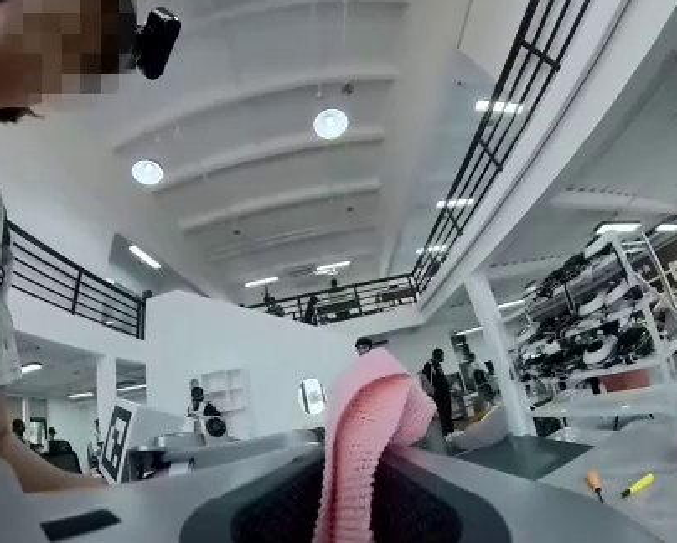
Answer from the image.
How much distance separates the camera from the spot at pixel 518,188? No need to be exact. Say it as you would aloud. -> seven feet
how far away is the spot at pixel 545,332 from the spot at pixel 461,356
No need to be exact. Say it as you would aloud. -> fifteen feet
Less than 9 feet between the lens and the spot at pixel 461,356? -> no
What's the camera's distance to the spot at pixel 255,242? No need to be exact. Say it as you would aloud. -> twenty-five feet
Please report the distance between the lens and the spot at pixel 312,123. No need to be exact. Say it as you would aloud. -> seventeen feet
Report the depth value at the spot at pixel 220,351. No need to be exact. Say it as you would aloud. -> thirteen feet
